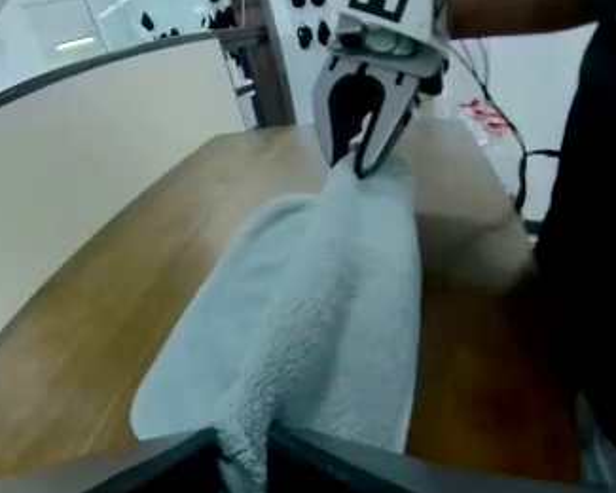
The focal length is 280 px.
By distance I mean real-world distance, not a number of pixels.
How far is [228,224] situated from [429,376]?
27.5 centimetres

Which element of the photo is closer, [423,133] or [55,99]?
[55,99]

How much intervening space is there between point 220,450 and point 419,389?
0.137 m

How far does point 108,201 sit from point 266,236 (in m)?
0.342

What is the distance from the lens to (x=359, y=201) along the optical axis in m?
0.227

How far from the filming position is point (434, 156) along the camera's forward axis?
1.419 ft

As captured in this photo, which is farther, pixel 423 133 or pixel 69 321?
pixel 423 133

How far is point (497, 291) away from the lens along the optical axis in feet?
0.736

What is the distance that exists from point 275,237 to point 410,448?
0.207 meters

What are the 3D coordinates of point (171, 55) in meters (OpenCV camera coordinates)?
(-0.281, -0.449, 0.555)

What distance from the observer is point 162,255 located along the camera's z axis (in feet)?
1.042

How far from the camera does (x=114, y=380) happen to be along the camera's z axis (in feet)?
0.597

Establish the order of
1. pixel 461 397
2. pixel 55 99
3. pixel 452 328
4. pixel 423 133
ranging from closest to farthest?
1. pixel 461 397
2. pixel 452 328
3. pixel 55 99
4. pixel 423 133

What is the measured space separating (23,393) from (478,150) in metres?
0.672

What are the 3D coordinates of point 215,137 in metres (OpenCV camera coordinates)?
(-0.227, -0.289, 0.701)

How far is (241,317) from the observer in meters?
0.199

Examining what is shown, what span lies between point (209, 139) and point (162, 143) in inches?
6.94

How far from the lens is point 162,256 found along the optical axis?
1.035 feet

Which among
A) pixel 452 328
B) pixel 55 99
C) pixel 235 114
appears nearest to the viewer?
pixel 452 328

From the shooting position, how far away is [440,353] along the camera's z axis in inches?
7.37

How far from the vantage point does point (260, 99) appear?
1.194 meters

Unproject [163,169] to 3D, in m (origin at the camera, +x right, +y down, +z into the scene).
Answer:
(-0.296, -0.173, 0.553)
